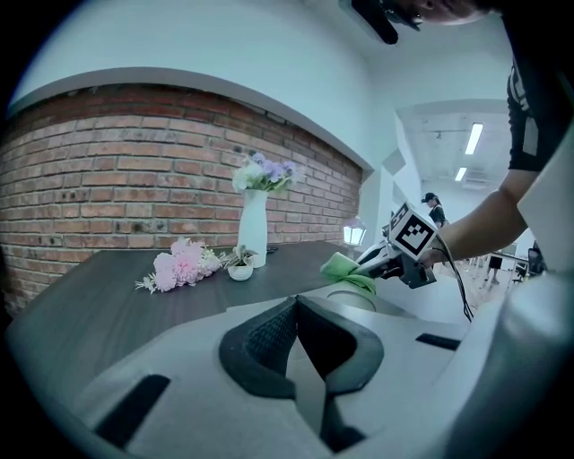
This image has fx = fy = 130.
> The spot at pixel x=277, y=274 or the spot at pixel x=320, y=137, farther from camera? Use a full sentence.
Between the spot at pixel x=320, y=137 and the spot at pixel x=277, y=274, the one that lies farther from the camera is the spot at pixel x=320, y=137.
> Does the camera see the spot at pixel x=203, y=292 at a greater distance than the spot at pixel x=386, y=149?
No.
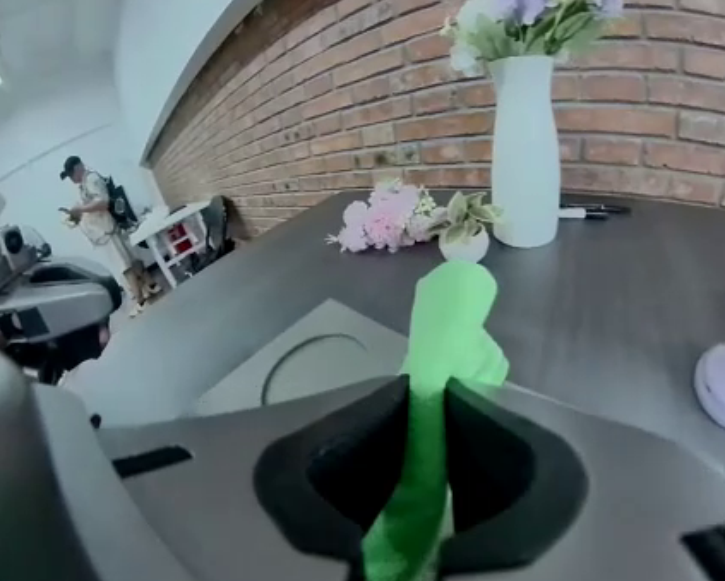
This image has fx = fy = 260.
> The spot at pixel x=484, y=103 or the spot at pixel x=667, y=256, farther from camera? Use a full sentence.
Between the spot at pixel x=667, y=256 and the spot at pixel x=484, y=103, the one that lies farther from the camera is the spot at pixel x=484, y=103.
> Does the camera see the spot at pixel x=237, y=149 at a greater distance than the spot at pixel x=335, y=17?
Yes.
